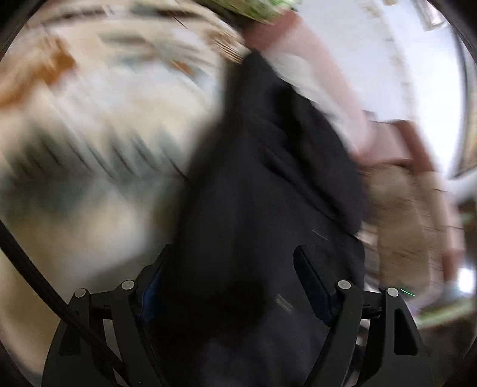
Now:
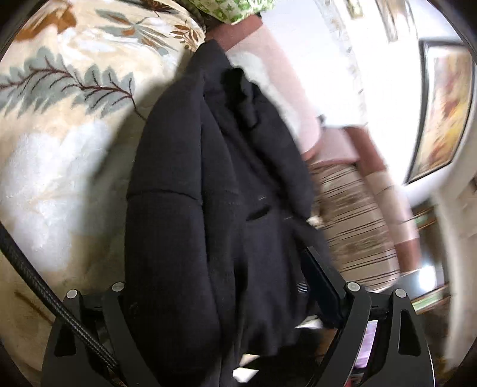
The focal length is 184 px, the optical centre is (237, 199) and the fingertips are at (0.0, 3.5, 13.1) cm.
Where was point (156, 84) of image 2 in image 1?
[200, 128]
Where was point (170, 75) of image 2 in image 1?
[217, 107]
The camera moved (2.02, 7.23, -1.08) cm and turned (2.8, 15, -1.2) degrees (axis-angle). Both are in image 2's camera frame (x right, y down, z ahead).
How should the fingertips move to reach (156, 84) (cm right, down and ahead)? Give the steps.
Same point in image 1: (200, 128)
Lens distortion: too large to triangulate
Depth by eye ~ 15.9 cm
Right of the camera ~ -9.0 cm
Down from the camera ~ -12.5 cm
From the fingertips = (right, down, depth) - fingertips = (-9.0, -12.5, 15.9) - (0.0, 3.5, 13.1) = (-9.0, -16.0, 2.8) cm
Between the fingers? no
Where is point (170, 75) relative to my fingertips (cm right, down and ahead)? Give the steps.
Same point in image 1: (217, 107)
Lens distortion: too large to triangulate
Depth by eye ~ 18.8 cm
Right of the camera ~ -8.7 cm
Down from the camera ~ -16.1 cm
From the fingertips = (right, down, depth) - fingertips = (-8.7, -16.1, 18.8) - (0.0, 3.5, 13.1) = (-8.7, -19.6, 5.7) cm
Between the fingers? no
